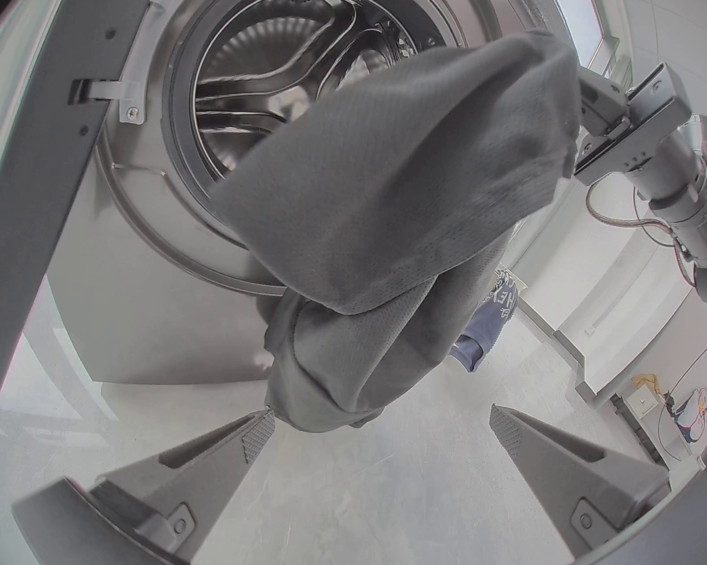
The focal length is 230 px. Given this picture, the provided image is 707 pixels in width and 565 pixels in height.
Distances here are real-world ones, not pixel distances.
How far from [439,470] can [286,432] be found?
1.141ft

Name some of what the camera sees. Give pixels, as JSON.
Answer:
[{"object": "garment", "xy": [395, 195]}]

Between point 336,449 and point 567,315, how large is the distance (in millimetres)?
2313

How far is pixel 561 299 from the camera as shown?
63.44 inches

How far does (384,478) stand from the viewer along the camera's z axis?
35.1cm

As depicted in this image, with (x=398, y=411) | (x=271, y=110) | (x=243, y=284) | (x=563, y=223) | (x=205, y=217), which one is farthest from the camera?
(x=563, y=223)

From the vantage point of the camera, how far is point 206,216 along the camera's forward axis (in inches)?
8.36

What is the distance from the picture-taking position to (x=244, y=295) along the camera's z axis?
28.4cm

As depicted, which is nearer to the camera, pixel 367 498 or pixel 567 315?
pixel 367 498

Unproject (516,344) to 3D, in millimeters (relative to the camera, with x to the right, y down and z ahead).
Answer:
(1044, 393, 1236)

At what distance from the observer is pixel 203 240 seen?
227mm

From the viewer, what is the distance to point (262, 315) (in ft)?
1.045

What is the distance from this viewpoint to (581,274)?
1.466 meters

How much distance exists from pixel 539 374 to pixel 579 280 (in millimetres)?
1162

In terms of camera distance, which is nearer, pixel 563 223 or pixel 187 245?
pixel 187 245

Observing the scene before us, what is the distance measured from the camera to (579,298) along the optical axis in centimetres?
148.2

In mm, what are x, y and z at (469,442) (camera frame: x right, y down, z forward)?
(304, 431, 490)

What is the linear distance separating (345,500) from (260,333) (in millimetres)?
319
